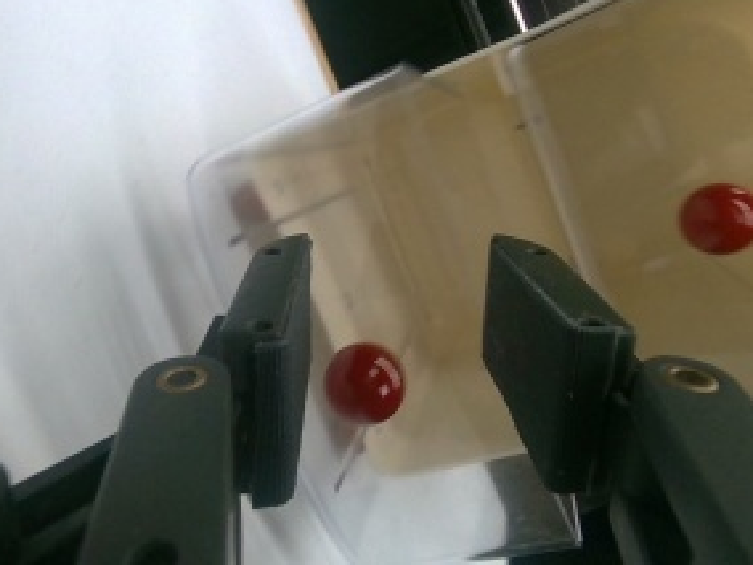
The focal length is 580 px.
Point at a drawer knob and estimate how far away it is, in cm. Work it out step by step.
Location: (367, 380)
Endpoints: (364, 343), (364, 425)
Apparent span = 425 - 343 = 82 px
Actual span ≈ 1.7 cm
Distance = focal length * actual span / apparent span = 580 * 1.7 / 82 = 12.0 cm
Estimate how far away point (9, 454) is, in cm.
10.5
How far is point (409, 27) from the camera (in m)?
1.644
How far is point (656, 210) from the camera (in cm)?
14.7
